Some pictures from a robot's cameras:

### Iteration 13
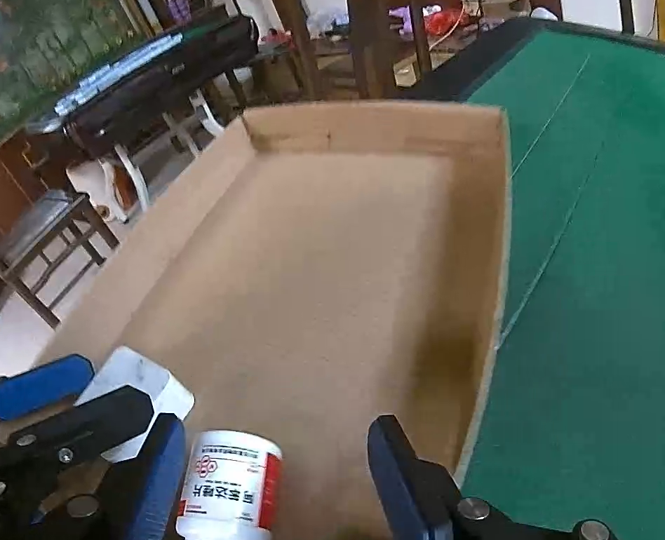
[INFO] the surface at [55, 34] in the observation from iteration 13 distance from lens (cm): 207.9
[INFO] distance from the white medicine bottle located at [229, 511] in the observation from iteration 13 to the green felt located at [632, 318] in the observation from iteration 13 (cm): 19.1

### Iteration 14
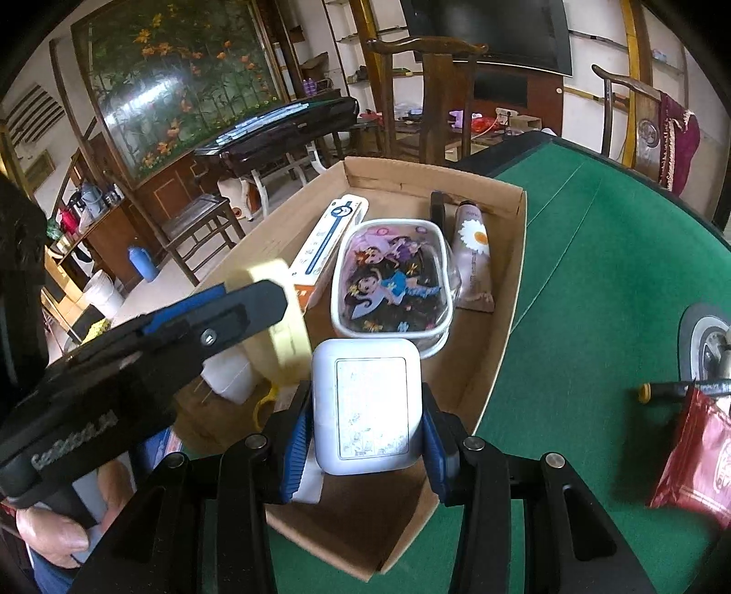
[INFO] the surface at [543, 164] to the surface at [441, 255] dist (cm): 35.5
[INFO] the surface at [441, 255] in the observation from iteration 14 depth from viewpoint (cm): 15.3
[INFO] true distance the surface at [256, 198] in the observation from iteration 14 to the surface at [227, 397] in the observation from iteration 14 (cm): 222.8

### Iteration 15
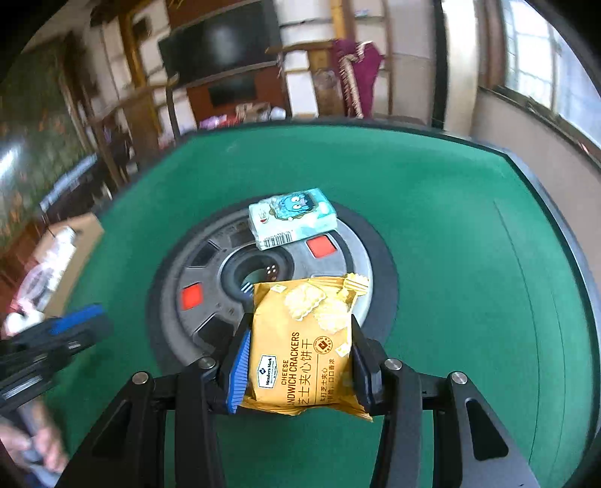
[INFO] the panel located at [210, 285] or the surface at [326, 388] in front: surface at [326, 388]
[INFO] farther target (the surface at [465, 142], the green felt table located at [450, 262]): surface at [465, 142]
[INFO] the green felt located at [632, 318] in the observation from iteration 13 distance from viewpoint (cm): 16.8
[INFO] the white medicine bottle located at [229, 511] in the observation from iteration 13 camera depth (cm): 11.7
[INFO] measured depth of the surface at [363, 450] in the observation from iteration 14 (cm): 9.0
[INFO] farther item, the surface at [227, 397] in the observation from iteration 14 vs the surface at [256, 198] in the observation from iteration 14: surface at [256, 198] in the observation from iteration 14
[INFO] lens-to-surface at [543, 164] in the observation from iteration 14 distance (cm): 32.2
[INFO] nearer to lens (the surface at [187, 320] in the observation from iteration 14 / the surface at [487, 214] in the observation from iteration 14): surface at [187, 320] in the observation from iteration 14
